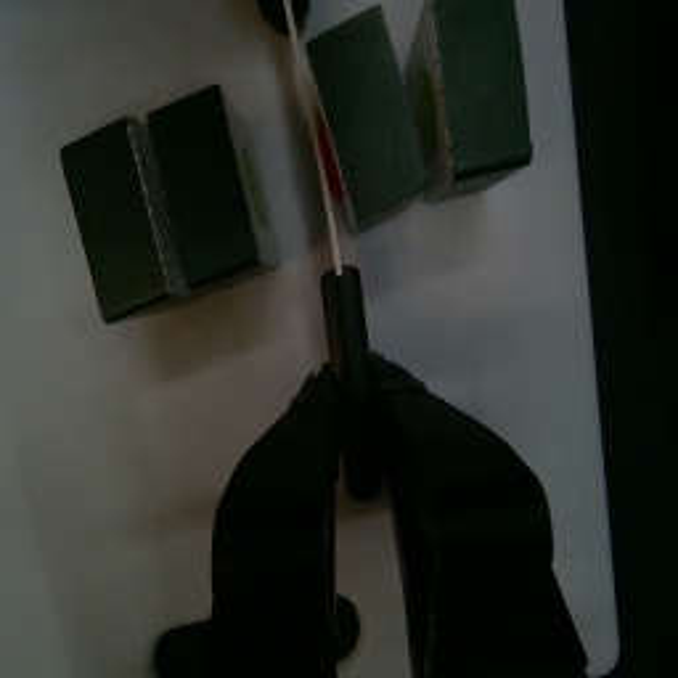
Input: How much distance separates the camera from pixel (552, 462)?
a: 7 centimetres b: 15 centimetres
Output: b
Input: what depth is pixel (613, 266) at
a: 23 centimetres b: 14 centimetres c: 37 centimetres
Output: b
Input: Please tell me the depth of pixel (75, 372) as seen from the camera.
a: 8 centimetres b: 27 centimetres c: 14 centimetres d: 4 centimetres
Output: c
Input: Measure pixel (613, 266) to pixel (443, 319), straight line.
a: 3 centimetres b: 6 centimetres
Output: b
